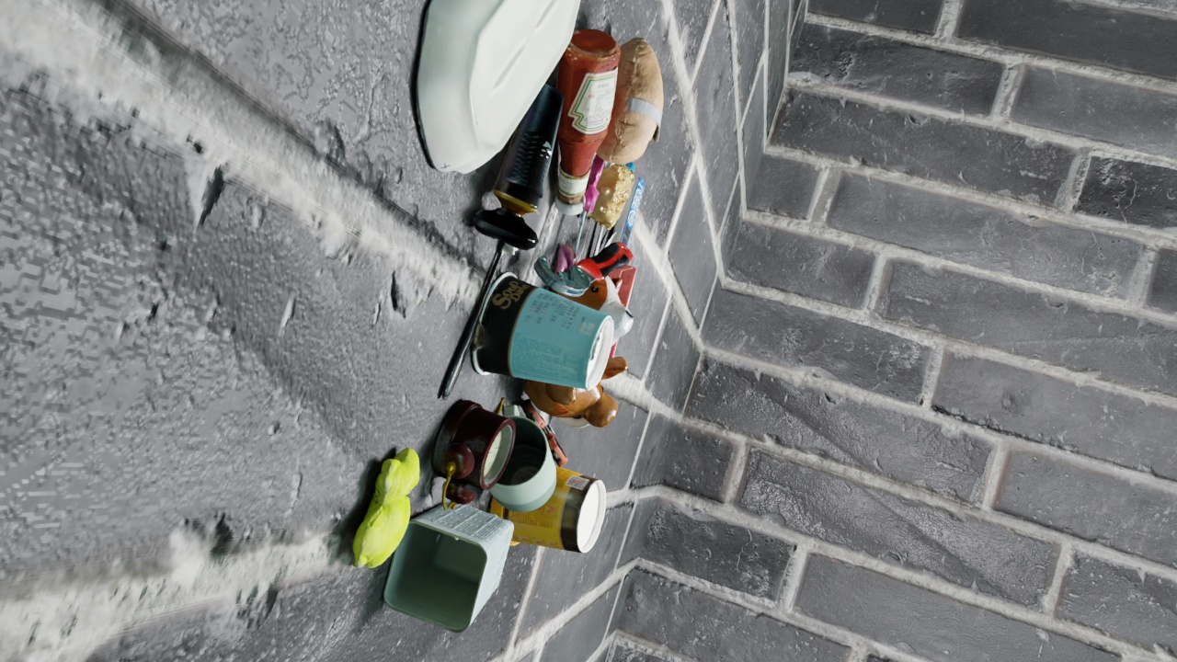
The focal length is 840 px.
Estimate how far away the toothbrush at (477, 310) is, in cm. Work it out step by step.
Edge pixels: (507, 245), (438, 397)
True size across the line of sight: about 16.1 cm
Size in pixels = sqrt((507 - 438)^2 + (397 - 245)^2) = 167 px
Depth = focal length * true size / size in pixels = 840 * 16.1 / 167 = 81.0 cm
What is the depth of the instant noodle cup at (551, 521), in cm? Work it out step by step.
Edge pixels: (489, 509), (606, 509)
True size across the line of sight: about 14.9 cm
Size in pixels = 606 - 489 = 117 px
Depth = focal length * true size / size in pixels = 840 * 14.9 / 117 = 107.0 cm
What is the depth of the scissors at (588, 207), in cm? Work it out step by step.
Edge pixels: (599, 157), (577, 257)
True size across the line of sight: about 12.2 cm
Size in pixels = sqrt((599 - 577)^2 + (257 - 157)^2) = 102 px
Depth = focal length * true size / size in pixels = 840 * 12.2 / 102 = 100.5 cm
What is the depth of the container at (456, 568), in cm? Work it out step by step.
Edge pixels: (469, 505), (425, 621)
True size across the line of sight: about 12.4 cm
Size in pixels = sqrt((469 - 425)^2 + (621 - 505)^2) = 124 px
Depth = focal length * true size / size in pixels = 840 * 12.4 / 124 = 84.0 cm
